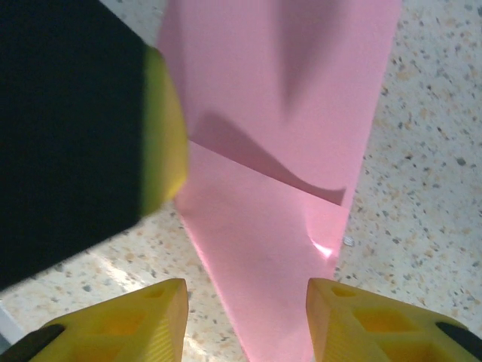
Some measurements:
Prompt: How far does the pink sheet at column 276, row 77 sit to either side of the jaws? Answer in a sentence.
Response: My estimate is 15 millimeters to the right.

Prompt: In the wrist cam, what up/down offset separates the end effector's pointing axis from the pink sheet? Answer in a sentence.
Response: That's 55 millimeters up, gripper frame.

Prompt: How far to go forward till I'm level with the pink sheet? Tell me briefly.
Response: Still 84 millimeters.

